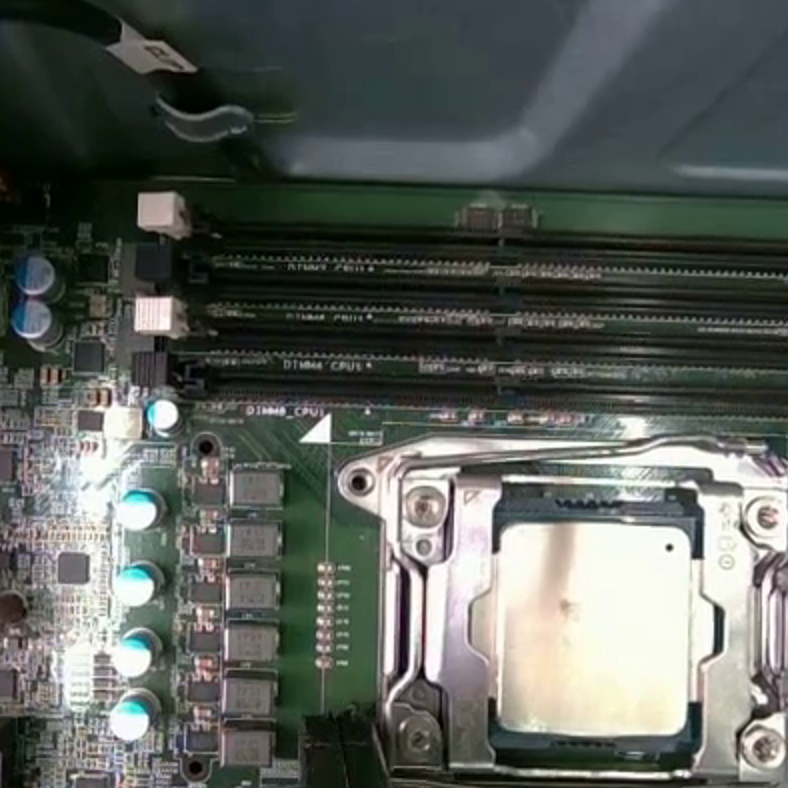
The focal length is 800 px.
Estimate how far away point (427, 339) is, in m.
0.16
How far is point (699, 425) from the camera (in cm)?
16.4
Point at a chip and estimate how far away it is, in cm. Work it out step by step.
Position in the image: (255, 487)
Edge pixels: (231, 488), (283, 488)
Apparent size = 283 − 231 = 52 px
Physical size ≈ 1.1 cm
Distance from the camera = focal length × physical size / apparent size = 800 × 1.1 / 52 = 16.9 cm
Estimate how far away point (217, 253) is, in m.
0.16
